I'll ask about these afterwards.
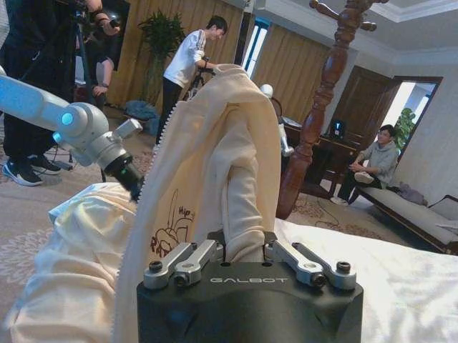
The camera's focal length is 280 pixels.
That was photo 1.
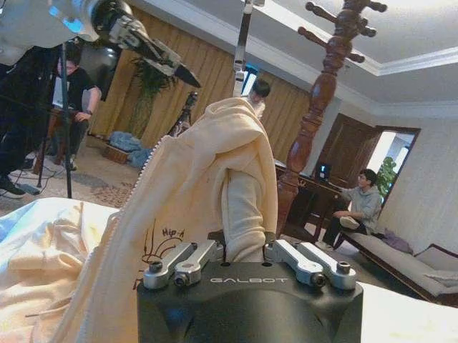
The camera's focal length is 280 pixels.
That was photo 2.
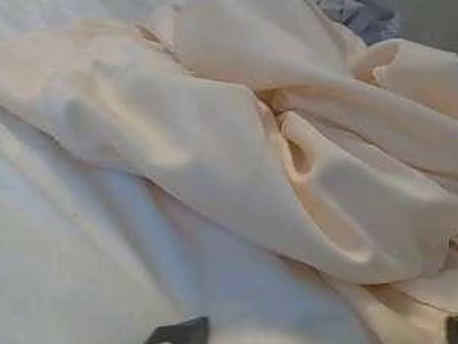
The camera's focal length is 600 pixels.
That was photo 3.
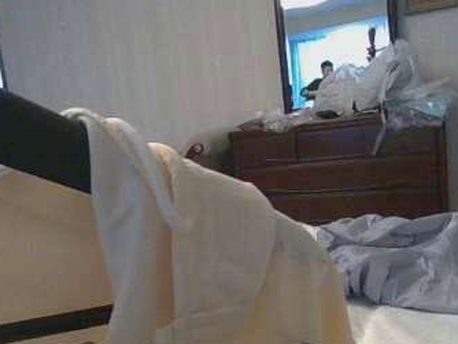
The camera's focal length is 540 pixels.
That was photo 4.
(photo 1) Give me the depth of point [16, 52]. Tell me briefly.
It's about 4.9 ft away.

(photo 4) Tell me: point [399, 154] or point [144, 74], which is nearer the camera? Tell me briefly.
Point [399, 154] sits closer.

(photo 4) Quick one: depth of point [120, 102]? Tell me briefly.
Maybe 13.4 ft.

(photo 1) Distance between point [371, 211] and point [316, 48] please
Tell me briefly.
approx 10.3 ft

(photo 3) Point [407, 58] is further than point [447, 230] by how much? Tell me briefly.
0.2 ft.

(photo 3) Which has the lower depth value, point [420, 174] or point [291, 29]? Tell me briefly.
That's point [420, 174].

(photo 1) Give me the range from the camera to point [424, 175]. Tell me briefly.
Point [424, 175] sits about 12.6 ft away.

